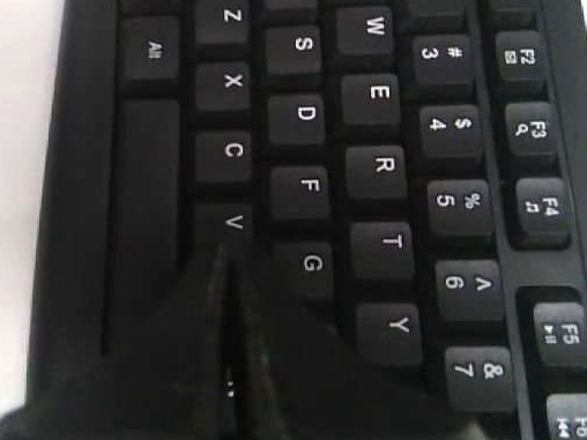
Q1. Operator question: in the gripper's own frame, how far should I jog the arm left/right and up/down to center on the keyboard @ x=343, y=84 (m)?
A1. Right by 0.030 metres, then up by 0.039 metres

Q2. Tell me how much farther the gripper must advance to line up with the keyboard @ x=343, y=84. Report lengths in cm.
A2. Roughly 4.4 centimetres

